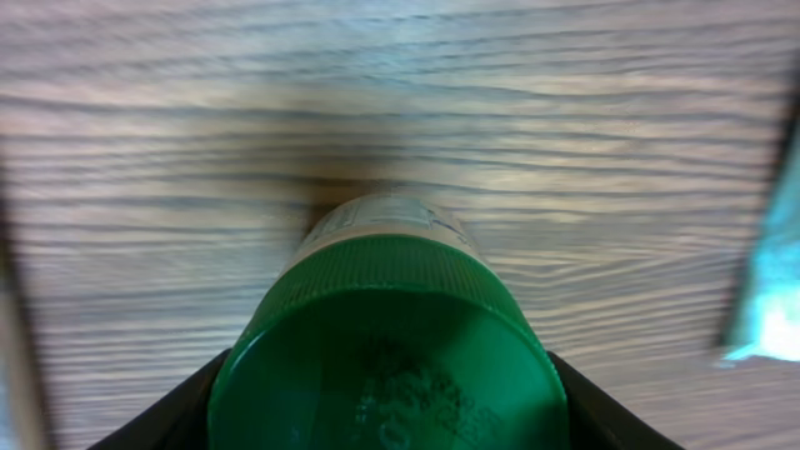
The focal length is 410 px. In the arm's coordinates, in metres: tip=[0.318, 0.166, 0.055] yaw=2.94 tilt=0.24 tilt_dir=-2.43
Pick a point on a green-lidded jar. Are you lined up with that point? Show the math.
Green-lidded jar: at (388, 360)
Where the gripper would land: (372, 275)
Error right in the picture ~ -0.005 m (measured in the arm's xy plane; from this camera angle, the point appears right of the landing spot)
Error up in the picture ~ 0.018 m (measured in the arm's xy plane; from this camera angle, the point appears below the landing spot)
Picture right, in the arm's axes = (cos(yaw), sin(yaw)) = (cos(2.94), sin(2.94)) = (-0.980, 0.200)
Picture up, in the arm's axes = (-sin(yaw), cos(yaw)) = (-0.200, -0.980)
Move = error right * picture right + error up * picture up = -0.005 * (-0.980, 0.200) + 0.018 * (-0.200, -0.980) = (0.001, -0.019) m
New position = tip + move = (0.318, 0.166) + (0.001, -0.019) = (0.319, 0.147) m
Length of the move = sqrt(0.001**2 + (-0.019)**2) = 0.019 m
Lined up (within 0.02 m)? 0.019 < 0.02, so yes
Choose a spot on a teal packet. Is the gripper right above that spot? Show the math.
Teal packet: at (765, 324)
Where the gripper would land: (372, 275)
Error right in the picture ~ 0.158 m
Error up in the picture ~ -0.023 m
Picture right, in the arm's axes = (cos(yaw), sin(yaw)) = (cos(2.94), sin(2.94)) = (-0.980, 0.200)
Picture up, in the arm's axes = (-sin(yaw), cos(yaw)) = (-0.200, -0.980)
Move = error right * picture right + error up * picture up = 0.158 * (-0.980, 0.200) + (-0.023) * (-0.200, -0.980) = (-0.150, 0.054) m
New position = tip + move = (0.318, 0.166) + (-0.150, 0.054) = (0.168, 0.220) m
Length of the move = sqrt((-0.150)**2 + 0.054**2) = 0.159 m
Lined up (within 0.02 m)? 0.159 >= 0.02, so no
